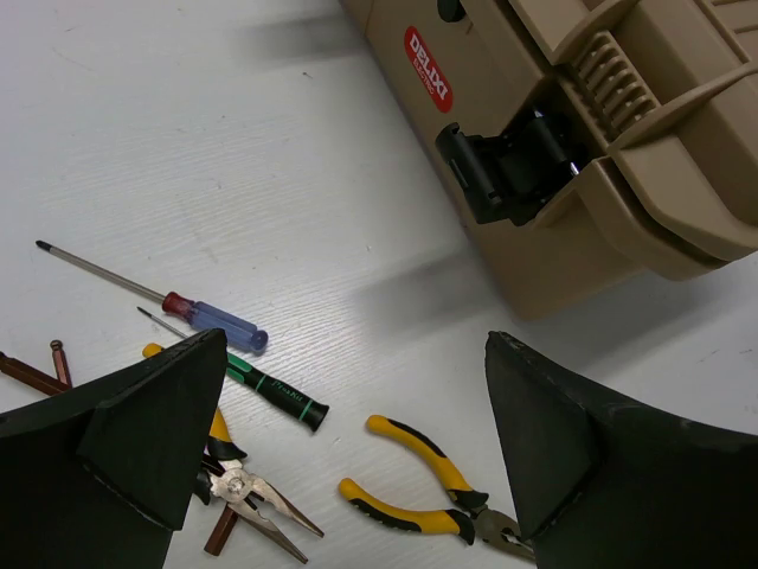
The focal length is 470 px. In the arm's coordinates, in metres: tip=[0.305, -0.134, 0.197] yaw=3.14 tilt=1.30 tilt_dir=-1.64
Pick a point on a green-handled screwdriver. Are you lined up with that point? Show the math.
Green-handled screwdriver: pixel (280, 394)
Where the gripper would land if it went straight down: (299, 417)
Offset right in the picture ≈ -0.014 m
Offset up in the picture ≈ 0.014 m
Picture right, in the arm's axes = (cos(yaw), sin(yaw)) = (cos(3.14), sin(3.14)) = (-1.000, 0.002)
Picture up, in the arm's axes = (-sin(yaw), cos(yaw)) = (-0.002, -1.000)
Move = offset right * picture right + offset up * picture up = -0.014 * (-1.000, 0.002) + 0.014 * (-0.002, -1.000) = (0.014, -0.014) m
Target = tip + move = (0.305, -0.134) + (0.014, -0.014) = (0.319, -0.148) m
Length of the move = sqrt(0.014^2 + (-0.014)^2) = 0.01980 m
Lined up (within 0.02 m)? 0.01980 < 0.02, so yes
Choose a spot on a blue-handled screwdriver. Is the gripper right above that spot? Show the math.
Blue-handled screwdriver: pixel (243, 334)
Where the gripper would land if it went straight down: (299, 417)
Offset right in the picture ≈ -0.042 m
Offset up in the picture ≈ 0.052 m
Picture right, in the arm's axes = (cos(yaw), sin(yaw)) = (cos(3.14), sin(3.14)) = (-1.000, 0.002)
Picture up, in the arm's axes = (-sin(yaw), cos(yaw)) = (-0.002, -1.000)
Move = offset right * picture right + offset up * picture up = -0.042 * (-1.000, 0.002) + 0.052 * (-0.002, -1.000) = (0.042, -0.052) m
Target = tip + move = (0.305, -0.134) + (0.042, -0.052) = (0.347, -0.186) m
Length of the move = sqrt(0.042^2 + (-0.052)^2) = 0.067 m
Lined up (within 0.02 m)? 0.067 >= 0.02, so no
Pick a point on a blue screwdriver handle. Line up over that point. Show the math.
Blue screwdriver handle: pixel (204, 317)
Where the gripper would land if it went straight down: (299, 417)
Offset right in the picture ≈ -0.069 m
Offset up in the picture ≈ 0.063 m
Picture right, in the arm's axes = (cos(yaw), sin(yaw)) = (cos(3.14), sin(3.14)) = (-1.000, 0.002)
Picture up, in the arm's axes = (-sin(yaw), cos(yaw)) = (-0.002, -1.000)
Move = offset right * picture right + offset up * picture up = -0.069 * (-1.000, 0.002) + 0.063 * (-0.002, -1.000) = (0.069, -0.063) m
Target = tip + move = (0.305, -0.134) + (0.069, -0.063) = (0.374, -0.197) m
Length of the move = sqrt(0.069^2 + (-0.063)^2) = 0.093 m
Lined up already (within 0.02 m)? 0.093 >= 0.02, so no
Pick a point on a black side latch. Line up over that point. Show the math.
Black side latch: pixel (509, 174)
Where the gripper would land if it went straight down: (299, 417)
Offset right in the picture ≈ 0.092 m
Offset up in the picture ≈ 0.112 m
Picture right, in the arm's axes = (cos(yaw), sin(yaw)) = (cos(3.14), sin(3.14)) = (-1.000, 0.002)
Picture up, in the arm's axes = (-sin(yaw), cos(yaw)) = (-0.002, -1.000)
Move = offset right * picture right + offset up * picture up = 0.092 * (-1.000, 0.002) + 0.112 * (-0.002, -1.000) = (-0.092, -0.112) m
Target = tip + move = (0.305, -0.134) + (-0.092, -0.112) = (0.213, -0.246) m
Length of the move = sqrt((-0.092)^2 + (-0.112)^2) = 0.145 m
Lined up already (within 0.02 m)? 0.145 >= 0.02, so no
